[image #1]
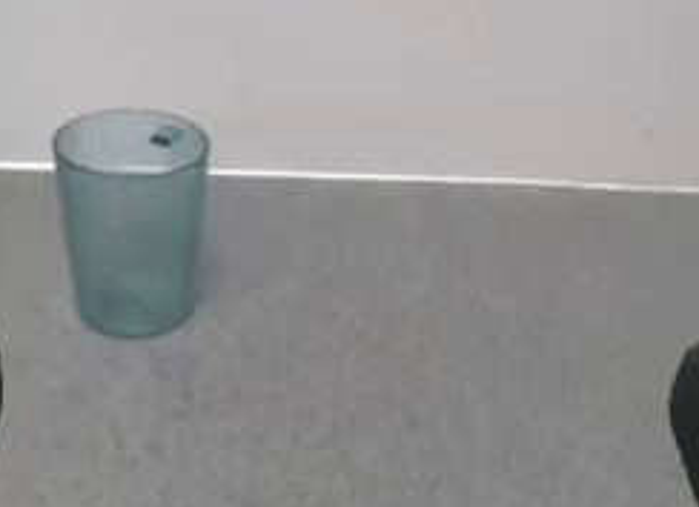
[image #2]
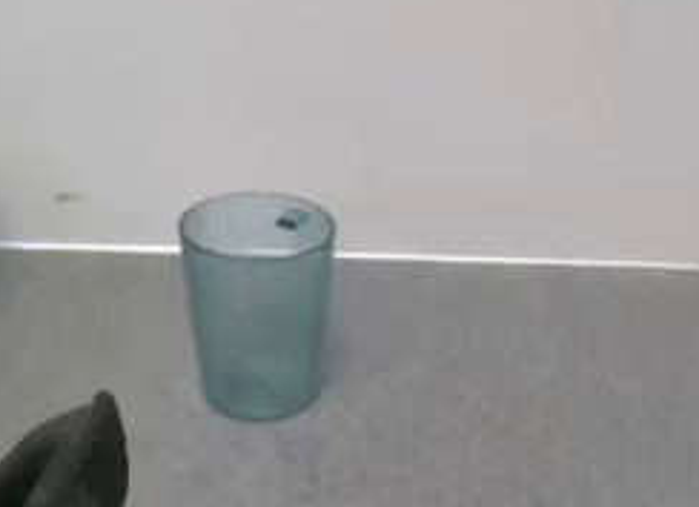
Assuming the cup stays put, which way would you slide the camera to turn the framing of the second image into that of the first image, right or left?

Right.

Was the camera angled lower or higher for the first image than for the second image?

Lower.

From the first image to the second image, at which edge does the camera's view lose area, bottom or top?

Bottom.

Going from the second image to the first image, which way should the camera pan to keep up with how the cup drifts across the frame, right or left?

Left.

